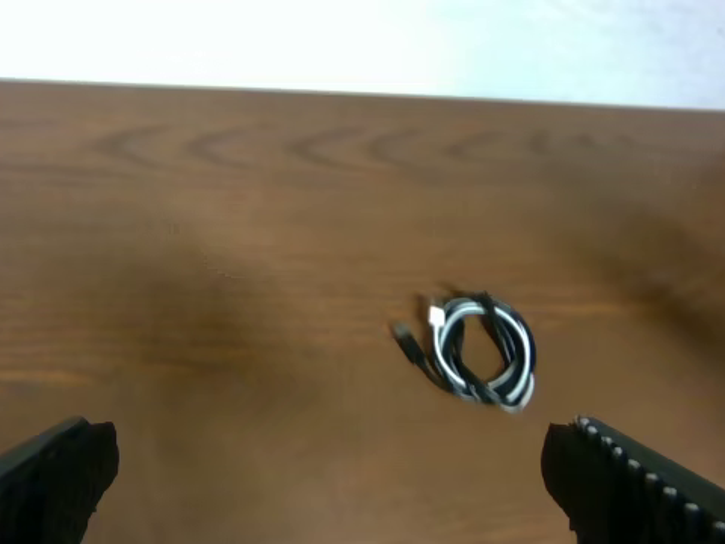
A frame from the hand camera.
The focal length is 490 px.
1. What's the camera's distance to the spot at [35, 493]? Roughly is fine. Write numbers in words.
seven centimetres
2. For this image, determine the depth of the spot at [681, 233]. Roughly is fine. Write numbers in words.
sixty-five centimetres
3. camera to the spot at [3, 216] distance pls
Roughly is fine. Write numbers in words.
forty-one centimetres
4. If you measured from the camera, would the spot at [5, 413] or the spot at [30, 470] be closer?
the spot at [30, 470]
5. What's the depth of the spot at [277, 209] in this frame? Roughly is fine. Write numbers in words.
forty-nine centimetres
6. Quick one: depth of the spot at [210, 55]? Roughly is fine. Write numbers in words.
fifty-three centimetres
